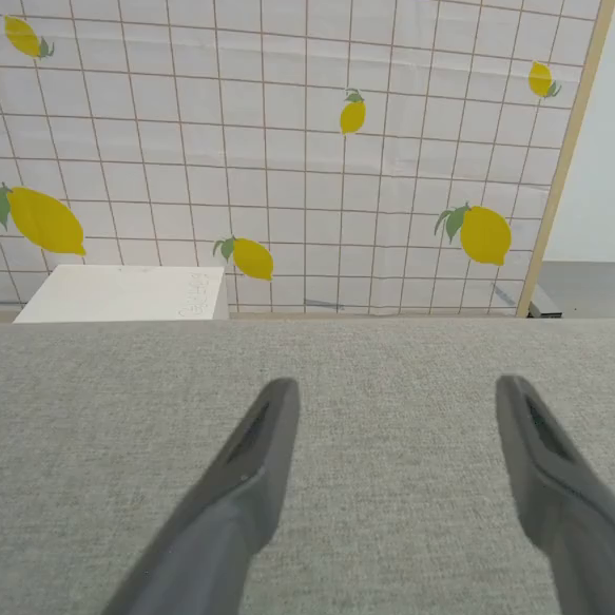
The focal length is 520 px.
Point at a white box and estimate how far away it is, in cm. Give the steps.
Pixel: (126, 294)
Edges: (34, 294), (224, 290)
Apparent span = √((224 - 34)² + (294 - 290)²) = 190 px
Actual span ≈ 23.2 cm
Depth = focal length · actual span / apparent span = 520 · 23.2 / 190 = 63.5 cm
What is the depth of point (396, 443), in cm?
17.2
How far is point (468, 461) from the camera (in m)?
0.168
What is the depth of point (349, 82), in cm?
61.5
